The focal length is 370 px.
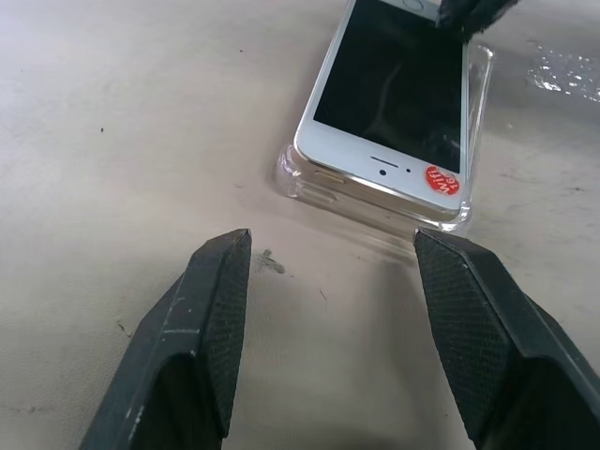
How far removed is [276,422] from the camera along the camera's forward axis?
3.03 inches

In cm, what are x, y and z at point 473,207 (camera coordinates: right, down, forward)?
(5.6, -0.6, 11.9)

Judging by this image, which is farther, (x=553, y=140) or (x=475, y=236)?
(x=553, y=140)

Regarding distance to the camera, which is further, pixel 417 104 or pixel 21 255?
pixel 417 104

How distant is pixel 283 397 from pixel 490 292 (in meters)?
0.048

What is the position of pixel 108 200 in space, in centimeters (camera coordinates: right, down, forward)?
(-5.4, -0.7, 10.4)

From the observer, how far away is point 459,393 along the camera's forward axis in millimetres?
78

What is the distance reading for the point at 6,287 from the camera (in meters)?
0.086

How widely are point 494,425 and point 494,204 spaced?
0.075m

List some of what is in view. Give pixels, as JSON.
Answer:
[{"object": "clear plastic phone case", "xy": [375, 214]}]

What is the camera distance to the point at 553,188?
0.128 meters

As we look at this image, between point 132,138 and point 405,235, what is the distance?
0.301 feet

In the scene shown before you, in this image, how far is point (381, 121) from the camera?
12.3 cm

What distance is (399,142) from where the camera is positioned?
12.0 centimetres

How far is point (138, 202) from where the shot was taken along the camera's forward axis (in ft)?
0.343

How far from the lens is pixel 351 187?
0.112 m

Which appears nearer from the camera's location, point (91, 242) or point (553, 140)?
point (91, 242)
